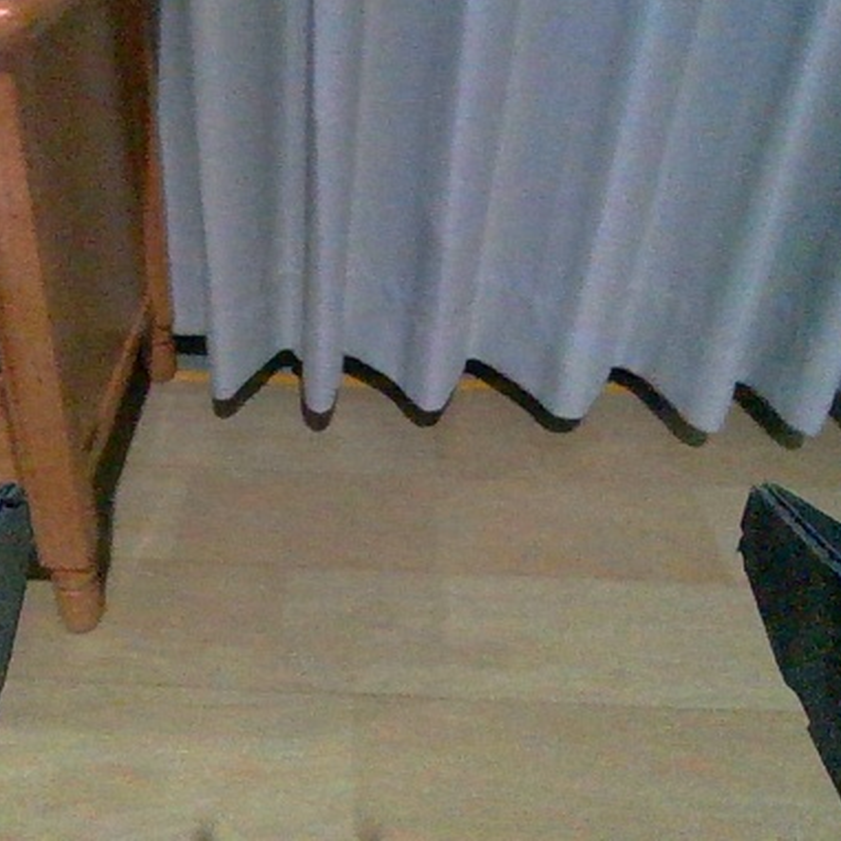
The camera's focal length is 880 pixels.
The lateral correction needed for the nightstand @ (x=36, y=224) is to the left.
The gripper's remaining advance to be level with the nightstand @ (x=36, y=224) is 38.2 centimeters.
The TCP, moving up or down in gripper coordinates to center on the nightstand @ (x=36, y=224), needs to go 13.2 centimeters down.
